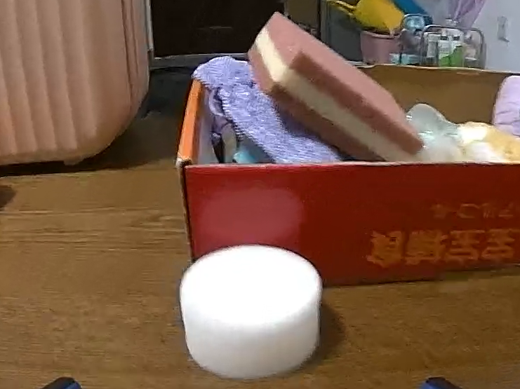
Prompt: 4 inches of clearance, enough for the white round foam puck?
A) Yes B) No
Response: A

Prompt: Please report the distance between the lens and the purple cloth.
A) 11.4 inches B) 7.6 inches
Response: A

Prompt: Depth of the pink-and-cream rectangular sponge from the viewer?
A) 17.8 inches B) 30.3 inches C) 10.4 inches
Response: C

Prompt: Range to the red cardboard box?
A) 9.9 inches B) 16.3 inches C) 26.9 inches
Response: A

